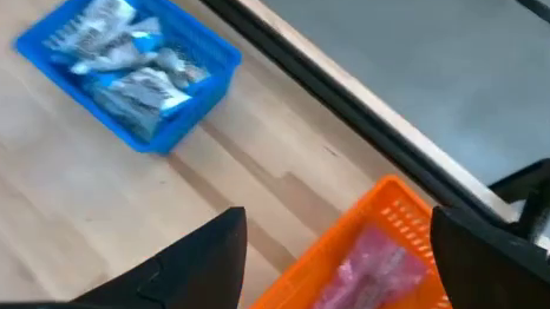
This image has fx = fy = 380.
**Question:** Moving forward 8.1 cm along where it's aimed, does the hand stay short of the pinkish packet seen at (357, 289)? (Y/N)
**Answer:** Y

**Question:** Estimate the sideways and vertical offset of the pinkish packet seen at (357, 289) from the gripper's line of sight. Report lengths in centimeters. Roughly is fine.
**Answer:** right: 3, down: 15

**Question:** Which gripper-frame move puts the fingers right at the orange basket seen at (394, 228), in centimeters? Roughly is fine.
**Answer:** right: 6, down: 11, forward: 19

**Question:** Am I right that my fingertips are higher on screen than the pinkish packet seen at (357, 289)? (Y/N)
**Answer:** Y

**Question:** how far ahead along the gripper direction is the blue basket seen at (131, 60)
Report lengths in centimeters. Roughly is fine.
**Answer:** 23

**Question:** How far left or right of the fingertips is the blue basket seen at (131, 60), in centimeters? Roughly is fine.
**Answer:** left: 16

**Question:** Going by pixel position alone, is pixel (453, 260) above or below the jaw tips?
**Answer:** below

